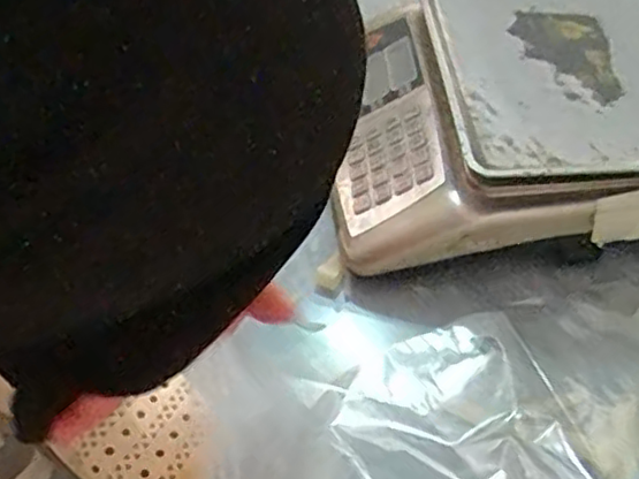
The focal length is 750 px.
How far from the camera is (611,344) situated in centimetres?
55.7

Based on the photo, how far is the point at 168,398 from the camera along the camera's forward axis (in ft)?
1.653

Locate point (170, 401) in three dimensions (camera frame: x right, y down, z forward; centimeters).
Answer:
(-9.8, 10.8, 50.3)

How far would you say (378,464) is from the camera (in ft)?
1.617

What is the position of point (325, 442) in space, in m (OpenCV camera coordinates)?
(0.004, 0.137, 0.497)

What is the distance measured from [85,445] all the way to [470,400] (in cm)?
25.9

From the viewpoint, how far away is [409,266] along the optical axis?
594 mm

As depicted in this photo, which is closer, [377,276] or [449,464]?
[449,464]

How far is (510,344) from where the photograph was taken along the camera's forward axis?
21.80 inches

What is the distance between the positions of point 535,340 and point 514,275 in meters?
0.062

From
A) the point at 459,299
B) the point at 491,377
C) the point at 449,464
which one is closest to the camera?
the point at 449,464

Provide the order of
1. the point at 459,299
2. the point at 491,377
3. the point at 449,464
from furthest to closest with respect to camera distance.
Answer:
the point at 459,299 > the point at 491,377 > the point at 449,464

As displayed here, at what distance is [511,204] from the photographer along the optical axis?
0.566 metres

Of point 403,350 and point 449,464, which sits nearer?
point 449,464

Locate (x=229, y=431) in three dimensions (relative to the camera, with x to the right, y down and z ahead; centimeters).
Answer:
(-6.0, 12.9, 50.2)

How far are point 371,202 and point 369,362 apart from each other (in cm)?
13.7

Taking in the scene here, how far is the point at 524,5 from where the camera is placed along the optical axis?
0.751 meters

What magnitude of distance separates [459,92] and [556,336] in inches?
8.40

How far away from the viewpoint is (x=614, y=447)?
477mm

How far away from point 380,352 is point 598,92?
29.3 centimetres

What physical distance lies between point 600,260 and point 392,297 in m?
0.174

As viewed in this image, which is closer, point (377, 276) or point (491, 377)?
point (491, 377)

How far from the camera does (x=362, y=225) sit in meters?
0.614
